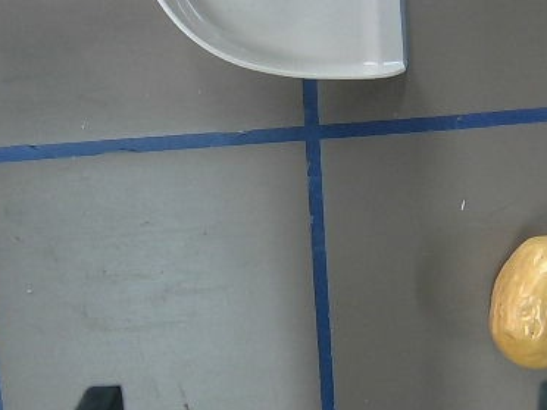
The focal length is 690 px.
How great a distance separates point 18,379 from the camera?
1.613 feet

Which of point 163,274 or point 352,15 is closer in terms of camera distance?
point 352,15

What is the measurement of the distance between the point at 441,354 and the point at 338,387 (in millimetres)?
78

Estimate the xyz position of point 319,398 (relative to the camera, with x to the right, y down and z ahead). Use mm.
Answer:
(34, 141, 496)

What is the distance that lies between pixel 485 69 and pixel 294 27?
131 millimetres

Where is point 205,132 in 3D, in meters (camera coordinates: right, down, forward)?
(-0.046, -0.048, 0.466)

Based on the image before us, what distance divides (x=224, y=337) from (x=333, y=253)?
98 mm

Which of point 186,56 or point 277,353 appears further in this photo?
point 277,353

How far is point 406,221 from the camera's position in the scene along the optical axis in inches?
18.72

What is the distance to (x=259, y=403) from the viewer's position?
0.496 meters

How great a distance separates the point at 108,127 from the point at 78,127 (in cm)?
2.0

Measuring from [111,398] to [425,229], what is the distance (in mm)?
369

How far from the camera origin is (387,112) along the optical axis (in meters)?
0.464

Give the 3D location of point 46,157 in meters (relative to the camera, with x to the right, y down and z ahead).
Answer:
(-0.154, -0.032, 0.468)

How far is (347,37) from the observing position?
1.480 feet

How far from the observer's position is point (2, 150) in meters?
0.466

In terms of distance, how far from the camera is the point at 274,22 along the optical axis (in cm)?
45.1

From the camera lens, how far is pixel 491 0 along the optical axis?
17.85 inches

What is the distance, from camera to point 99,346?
48.8 cm

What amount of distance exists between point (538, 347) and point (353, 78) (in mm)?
208

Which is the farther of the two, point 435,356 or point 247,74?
point 435,356
